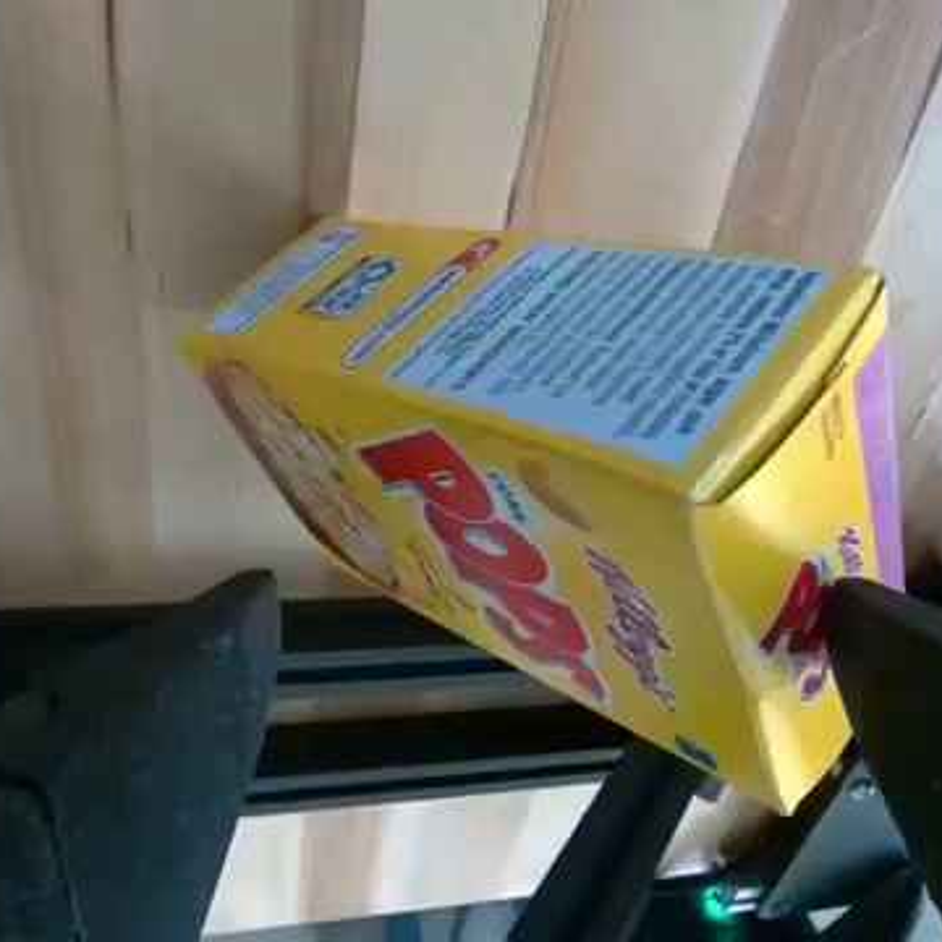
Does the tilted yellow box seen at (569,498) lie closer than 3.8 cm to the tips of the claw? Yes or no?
Yes

